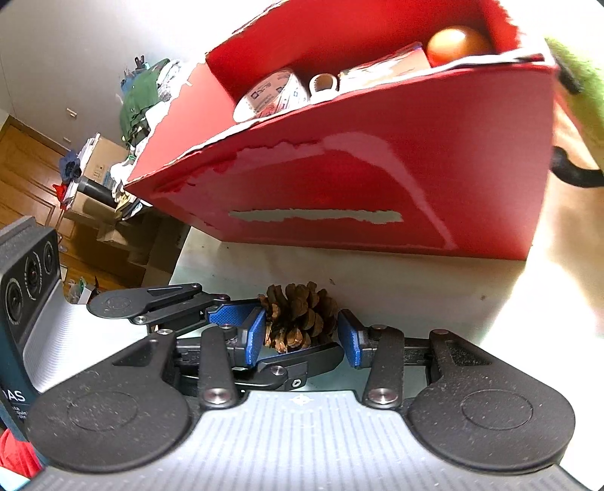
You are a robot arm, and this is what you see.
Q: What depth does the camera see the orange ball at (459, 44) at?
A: 0.149 metres
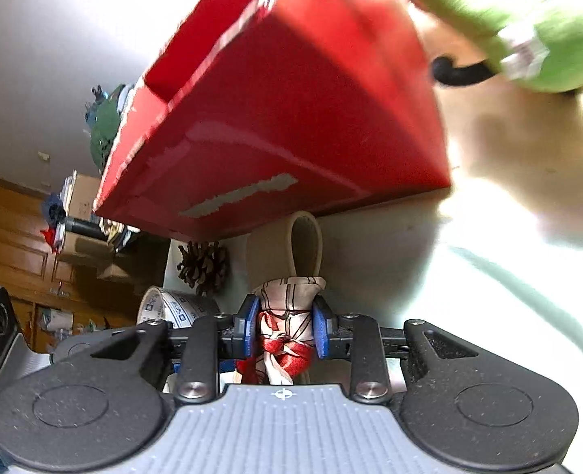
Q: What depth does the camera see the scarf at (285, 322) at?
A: 0.115 metres
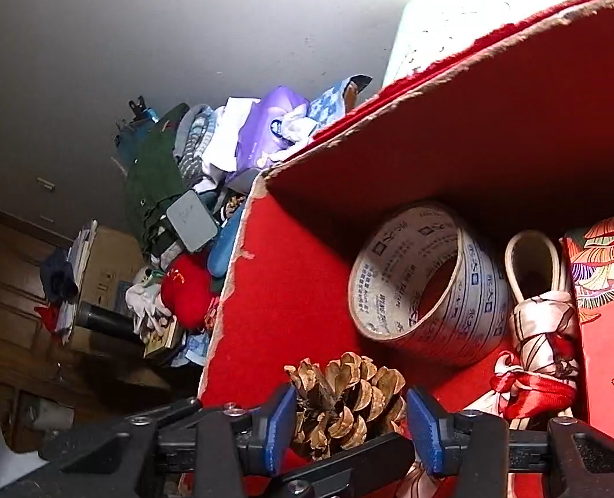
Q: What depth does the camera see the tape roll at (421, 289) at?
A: 0.291 metres
